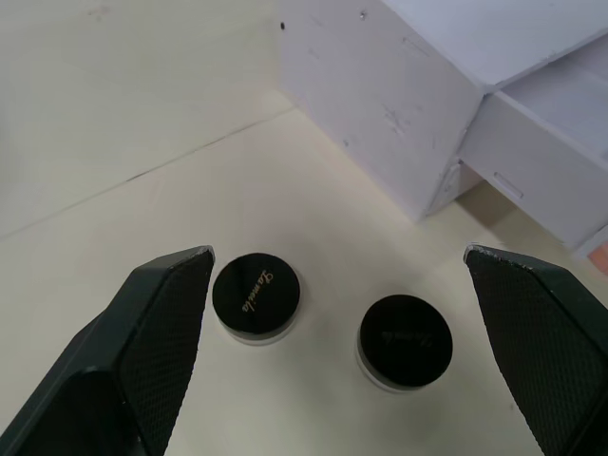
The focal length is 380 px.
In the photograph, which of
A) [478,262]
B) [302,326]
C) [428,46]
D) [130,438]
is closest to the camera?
[130,438]

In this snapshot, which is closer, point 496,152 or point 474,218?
point 496,152

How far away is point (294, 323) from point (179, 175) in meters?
0.15

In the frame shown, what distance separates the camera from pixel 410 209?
10.83 inches

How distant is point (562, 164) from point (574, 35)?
0.09 metres

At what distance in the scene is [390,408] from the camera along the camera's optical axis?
204mm

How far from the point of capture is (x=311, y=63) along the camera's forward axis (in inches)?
11.55

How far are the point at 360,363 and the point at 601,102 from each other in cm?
23.3

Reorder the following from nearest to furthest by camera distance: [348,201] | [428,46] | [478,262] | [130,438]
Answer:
[130,438]
[478,262]
[428,46]
[348,201]

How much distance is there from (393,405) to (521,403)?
14.4 centimetres

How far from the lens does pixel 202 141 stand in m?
0.32

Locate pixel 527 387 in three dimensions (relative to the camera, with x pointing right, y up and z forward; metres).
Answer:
(0.045, -0.033, 0.073)

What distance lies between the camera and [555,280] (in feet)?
0.23

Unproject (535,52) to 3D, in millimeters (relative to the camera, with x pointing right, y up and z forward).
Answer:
(126, 93, 199)

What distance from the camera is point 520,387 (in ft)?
0.25

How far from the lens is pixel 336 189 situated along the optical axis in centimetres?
29.9

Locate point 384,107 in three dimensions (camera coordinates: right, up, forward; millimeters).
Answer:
(53, 76, 241)

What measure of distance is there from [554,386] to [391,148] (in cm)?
20.8

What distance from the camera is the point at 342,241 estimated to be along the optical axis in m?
0.27

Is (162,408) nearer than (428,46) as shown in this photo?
Yes

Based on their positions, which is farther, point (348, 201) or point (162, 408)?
point (348, 201)

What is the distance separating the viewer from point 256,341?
0.724 feet

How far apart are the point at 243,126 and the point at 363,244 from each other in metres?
0.15
